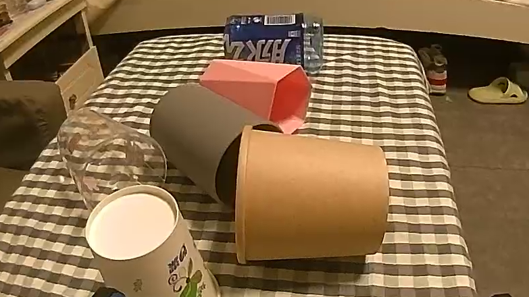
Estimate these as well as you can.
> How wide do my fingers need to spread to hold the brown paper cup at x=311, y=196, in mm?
88
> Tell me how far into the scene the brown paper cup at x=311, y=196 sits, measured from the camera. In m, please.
0.238
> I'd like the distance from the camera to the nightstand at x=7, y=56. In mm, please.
833
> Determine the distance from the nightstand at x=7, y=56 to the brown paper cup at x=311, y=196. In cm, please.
101.6
